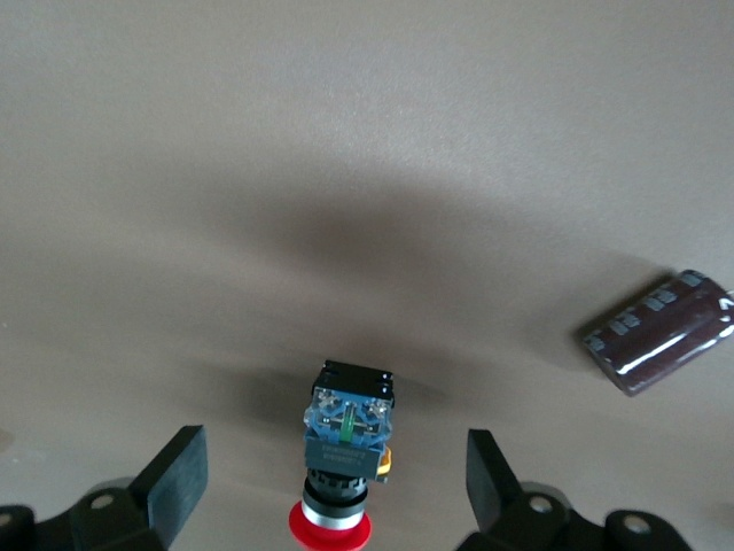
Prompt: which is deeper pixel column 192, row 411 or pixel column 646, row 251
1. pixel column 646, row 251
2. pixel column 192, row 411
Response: 2

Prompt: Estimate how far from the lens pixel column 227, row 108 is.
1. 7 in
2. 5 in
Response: 1

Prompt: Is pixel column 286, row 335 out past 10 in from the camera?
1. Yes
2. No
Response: 2

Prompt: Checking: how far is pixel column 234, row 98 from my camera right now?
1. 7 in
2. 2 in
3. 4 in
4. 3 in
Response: 1

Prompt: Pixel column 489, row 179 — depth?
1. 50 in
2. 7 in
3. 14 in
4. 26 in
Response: 2

